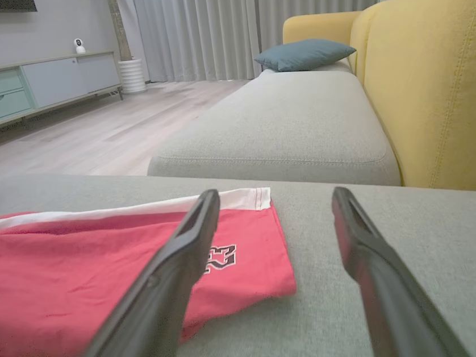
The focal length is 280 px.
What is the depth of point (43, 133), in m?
2.053
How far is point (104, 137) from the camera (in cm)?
186.8
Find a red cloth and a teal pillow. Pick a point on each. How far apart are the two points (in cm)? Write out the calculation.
Red cloth: at (17, 287), depth ≈ 19.5 cm
Teal pillow: at (300, 56), depth ≈ 155.9 cm
Difference in the image plane ≈ 81.9 cm
Depth difference = 155.9 - 19.5 = 136.4 cm
Total distance = √(difference in the image plane² + depth difference²) = √(81.9² + 136.4²) = 159.1 cm
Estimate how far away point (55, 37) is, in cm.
256.8
